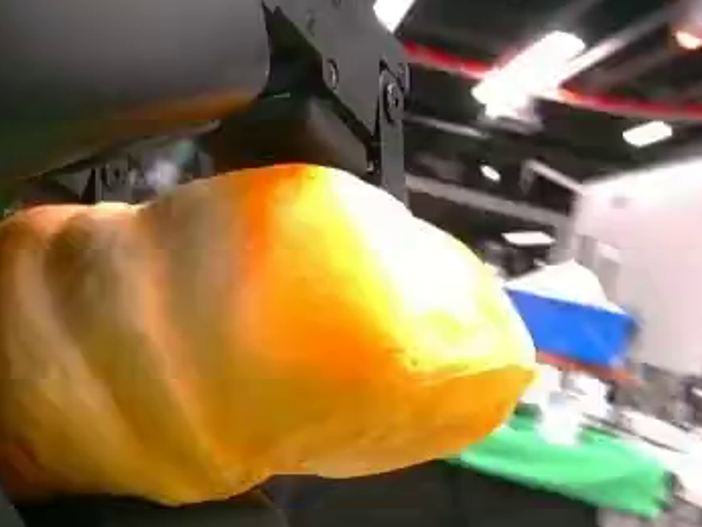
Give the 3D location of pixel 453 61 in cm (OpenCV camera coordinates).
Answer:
(66.2, -132.8, 544.1)

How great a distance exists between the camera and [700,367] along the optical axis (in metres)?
1.27

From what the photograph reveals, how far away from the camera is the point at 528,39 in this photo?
202.36 inches

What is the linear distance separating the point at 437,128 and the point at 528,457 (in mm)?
4732

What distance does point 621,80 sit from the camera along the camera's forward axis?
5.46 m

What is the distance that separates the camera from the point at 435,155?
17.922 feet

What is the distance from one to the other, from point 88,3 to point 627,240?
1.50 m

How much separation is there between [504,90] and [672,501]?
486.2 cm

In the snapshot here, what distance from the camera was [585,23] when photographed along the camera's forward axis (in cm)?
499.7

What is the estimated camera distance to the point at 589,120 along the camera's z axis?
561.9 cm

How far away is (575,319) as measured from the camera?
40.84 inches

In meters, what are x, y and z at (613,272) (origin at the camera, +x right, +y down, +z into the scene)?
(0.470, 0.019, 1.486)

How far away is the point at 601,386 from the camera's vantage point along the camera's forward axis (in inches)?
41.54

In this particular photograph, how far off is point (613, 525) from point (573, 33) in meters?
4.56

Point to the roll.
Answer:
(216, 337)
